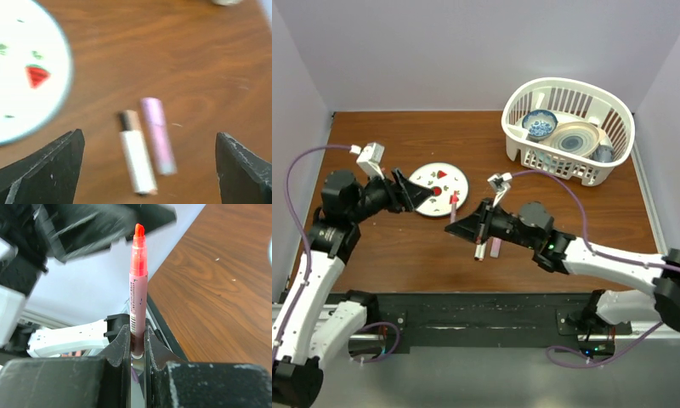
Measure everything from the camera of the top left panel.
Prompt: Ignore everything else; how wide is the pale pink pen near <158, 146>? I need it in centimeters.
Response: Roughly 2.9 centimeters.

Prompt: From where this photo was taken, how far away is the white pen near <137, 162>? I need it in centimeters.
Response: Roughly 42.6 centimeters.

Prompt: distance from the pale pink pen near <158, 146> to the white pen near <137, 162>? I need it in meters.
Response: Roughly 0.042 meters.

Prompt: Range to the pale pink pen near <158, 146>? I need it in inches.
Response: Roughly 17.8 inches.

